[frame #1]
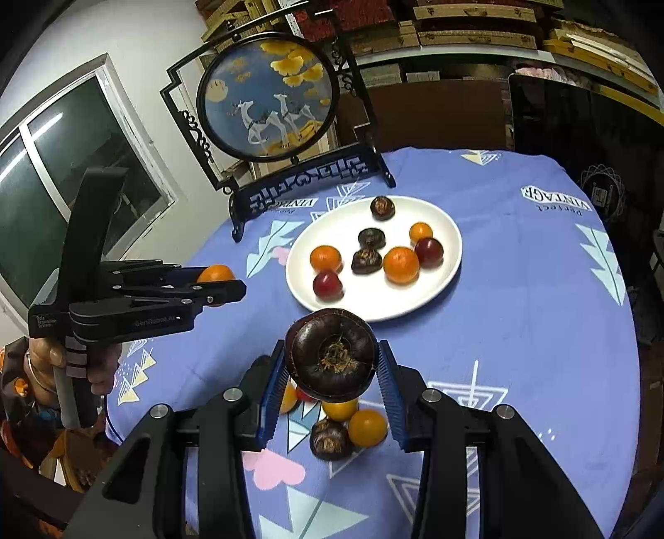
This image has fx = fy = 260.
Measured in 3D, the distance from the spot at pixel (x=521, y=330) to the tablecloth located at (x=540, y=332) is 2.6 cm.
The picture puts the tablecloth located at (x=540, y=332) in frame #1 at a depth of 21.5 cm.
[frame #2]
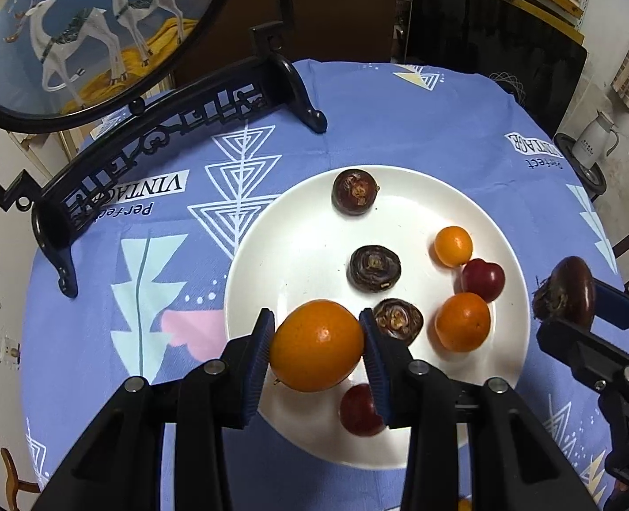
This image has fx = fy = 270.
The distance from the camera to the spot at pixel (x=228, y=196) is 27.6 cm.
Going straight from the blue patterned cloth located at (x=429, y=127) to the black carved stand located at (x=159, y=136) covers 34.9 cm.
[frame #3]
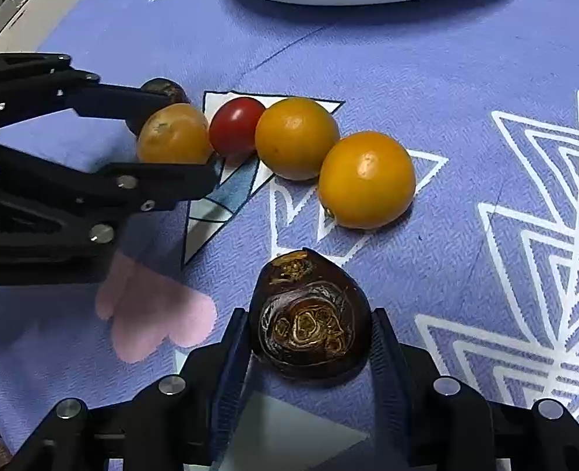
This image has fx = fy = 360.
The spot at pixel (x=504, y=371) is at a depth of 10.7 cm.
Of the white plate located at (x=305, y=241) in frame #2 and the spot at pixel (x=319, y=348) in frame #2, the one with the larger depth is the white plate located at (x=305, y=241) in frame #2.
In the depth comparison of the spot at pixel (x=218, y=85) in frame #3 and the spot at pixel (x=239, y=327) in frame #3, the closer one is the spot at pixel (x=239, y=327) in frame #3.
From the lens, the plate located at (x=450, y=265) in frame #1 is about 29.6 cm away.
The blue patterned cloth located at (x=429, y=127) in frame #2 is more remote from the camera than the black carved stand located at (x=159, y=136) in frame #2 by 5.7 cm.
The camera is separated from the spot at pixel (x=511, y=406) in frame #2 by 5.2 cm.
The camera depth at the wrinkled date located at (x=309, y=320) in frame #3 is 11.0 cm.
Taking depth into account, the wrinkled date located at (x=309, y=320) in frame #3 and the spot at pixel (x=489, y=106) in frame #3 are 13.0 cm apart.
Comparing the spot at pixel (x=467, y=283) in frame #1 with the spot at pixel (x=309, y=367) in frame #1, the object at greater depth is the spot at pixel (x=467, y=283) in frame #1.
